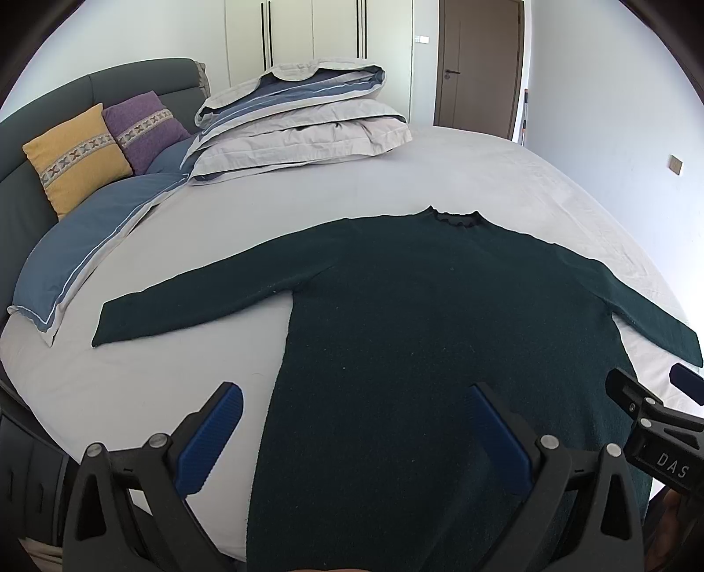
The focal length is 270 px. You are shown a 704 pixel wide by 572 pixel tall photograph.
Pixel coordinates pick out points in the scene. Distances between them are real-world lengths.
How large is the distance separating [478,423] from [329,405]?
0.162 m

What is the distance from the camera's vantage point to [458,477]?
0.172 m

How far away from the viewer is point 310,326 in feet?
0.964

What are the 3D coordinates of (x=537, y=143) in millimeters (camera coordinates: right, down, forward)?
(1814, -1543, 1820)

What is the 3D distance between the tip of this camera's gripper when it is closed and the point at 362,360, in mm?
134

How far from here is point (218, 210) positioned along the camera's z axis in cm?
54.0

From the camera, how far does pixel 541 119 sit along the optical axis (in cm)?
161.4

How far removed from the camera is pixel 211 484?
17.4 cm

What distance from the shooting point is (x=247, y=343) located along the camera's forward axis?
28.6cm

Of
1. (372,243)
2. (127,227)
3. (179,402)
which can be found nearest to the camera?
(179,402)

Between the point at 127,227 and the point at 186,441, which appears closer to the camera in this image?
the point at 186,441

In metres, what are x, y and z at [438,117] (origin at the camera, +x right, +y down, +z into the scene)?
(0.909, -1.941, 2.250)

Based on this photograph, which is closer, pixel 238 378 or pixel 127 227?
pixel 238 378

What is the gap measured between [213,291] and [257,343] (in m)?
0.119

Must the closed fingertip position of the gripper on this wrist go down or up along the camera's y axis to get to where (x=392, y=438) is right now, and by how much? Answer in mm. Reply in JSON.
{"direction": "down", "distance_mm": 82}

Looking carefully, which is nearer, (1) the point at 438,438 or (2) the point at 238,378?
(1) the point at 438,438

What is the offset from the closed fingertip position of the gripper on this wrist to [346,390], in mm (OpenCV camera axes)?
(-6, 49, 109)

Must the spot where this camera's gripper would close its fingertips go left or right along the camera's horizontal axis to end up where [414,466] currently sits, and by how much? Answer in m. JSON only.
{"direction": "right", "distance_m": 0.051}

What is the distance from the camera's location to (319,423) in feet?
0.713

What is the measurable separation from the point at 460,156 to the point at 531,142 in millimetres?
2148

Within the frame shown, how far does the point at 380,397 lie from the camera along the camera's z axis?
0.233 metres

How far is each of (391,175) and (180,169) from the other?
0.733 meters

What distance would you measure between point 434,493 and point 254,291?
0.995 feet

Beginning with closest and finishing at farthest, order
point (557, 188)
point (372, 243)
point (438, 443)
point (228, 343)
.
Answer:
point (438, 443) < point (228, 343) < point (372, 243) < point (557, 188)

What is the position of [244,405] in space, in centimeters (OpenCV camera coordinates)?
(-10.6, 10.3, 23.5)

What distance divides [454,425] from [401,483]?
0.232ft

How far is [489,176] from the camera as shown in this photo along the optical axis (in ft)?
2.133
